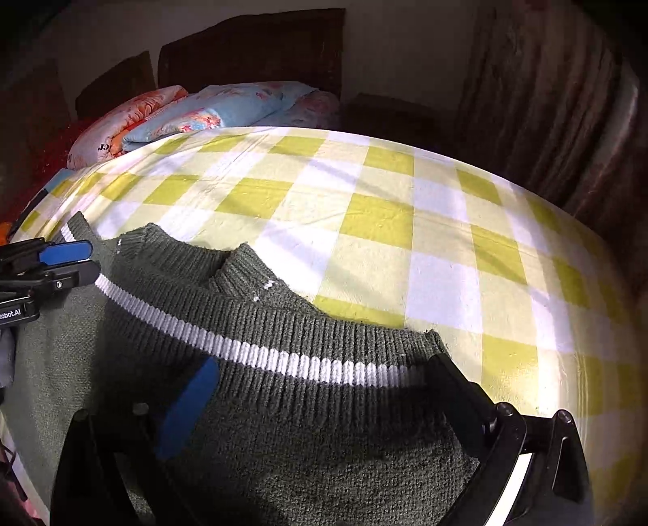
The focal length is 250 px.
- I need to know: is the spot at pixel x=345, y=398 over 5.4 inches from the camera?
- No
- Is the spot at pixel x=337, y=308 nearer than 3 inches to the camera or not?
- No
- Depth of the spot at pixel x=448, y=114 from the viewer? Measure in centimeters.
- 111 centimeters
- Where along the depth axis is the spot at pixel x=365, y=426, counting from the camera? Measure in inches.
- 4 inches
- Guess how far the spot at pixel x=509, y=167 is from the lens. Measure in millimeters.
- 534 millimeters
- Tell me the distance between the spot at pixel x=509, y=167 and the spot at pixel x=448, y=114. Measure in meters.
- 0.90 meters
